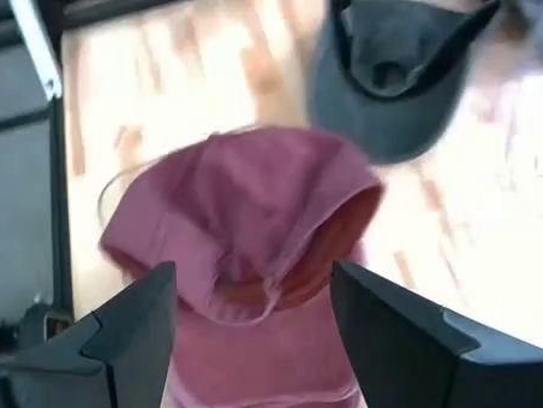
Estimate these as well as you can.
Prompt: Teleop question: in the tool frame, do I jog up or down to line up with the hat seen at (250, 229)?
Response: down

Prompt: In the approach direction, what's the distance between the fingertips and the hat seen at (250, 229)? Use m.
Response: 0.179 meters

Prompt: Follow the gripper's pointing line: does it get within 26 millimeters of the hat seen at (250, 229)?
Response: nope

